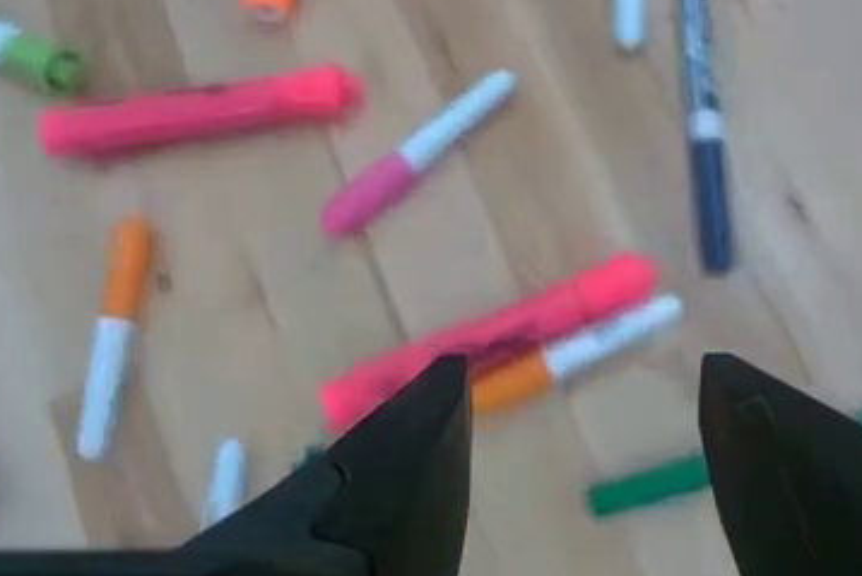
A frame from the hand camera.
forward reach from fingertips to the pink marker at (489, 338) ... 14.1 centimeters
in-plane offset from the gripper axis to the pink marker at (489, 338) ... left 1.8 centimeters, then down 6.6 centimeters
